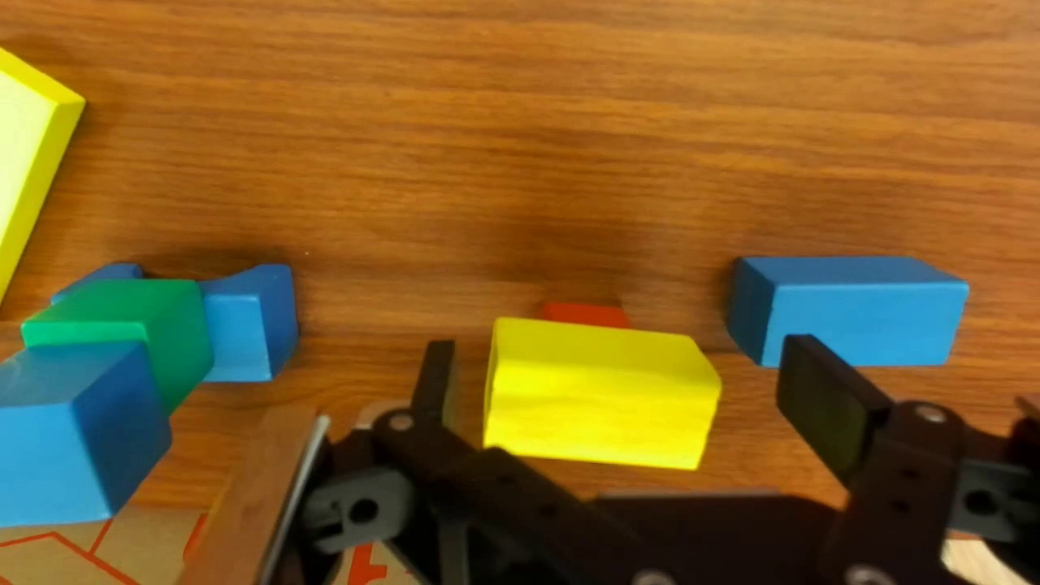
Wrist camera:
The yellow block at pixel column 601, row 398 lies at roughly 155 millimetres from the camera.
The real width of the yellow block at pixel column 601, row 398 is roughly 38 millimetres.
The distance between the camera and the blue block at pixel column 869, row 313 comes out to 177 millimetres.
